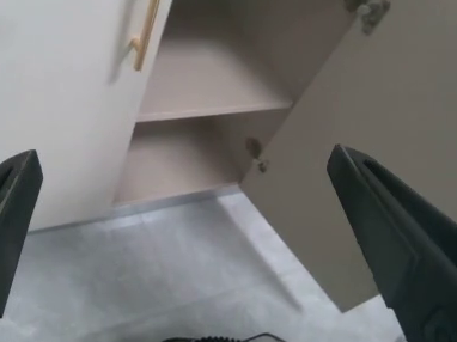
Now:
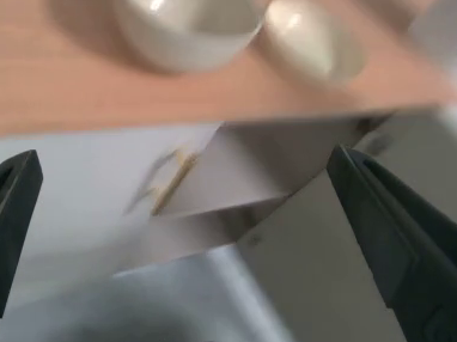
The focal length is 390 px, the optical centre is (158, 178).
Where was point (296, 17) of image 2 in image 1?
out of view
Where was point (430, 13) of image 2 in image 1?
out of view
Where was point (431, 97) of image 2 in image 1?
out of view
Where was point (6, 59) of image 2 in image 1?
out of view
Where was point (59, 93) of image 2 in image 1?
out of view
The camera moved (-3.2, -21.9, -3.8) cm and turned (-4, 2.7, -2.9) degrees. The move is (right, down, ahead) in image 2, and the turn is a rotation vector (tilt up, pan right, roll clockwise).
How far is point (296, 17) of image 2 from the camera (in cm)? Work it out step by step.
In image 1: out of view, so can't triangulate
Estimated depth ~ 52.2 cm
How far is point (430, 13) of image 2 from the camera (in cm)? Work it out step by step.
In image 1: out of view, so can't triangulate
Estimated depth ~ 58.8 cm
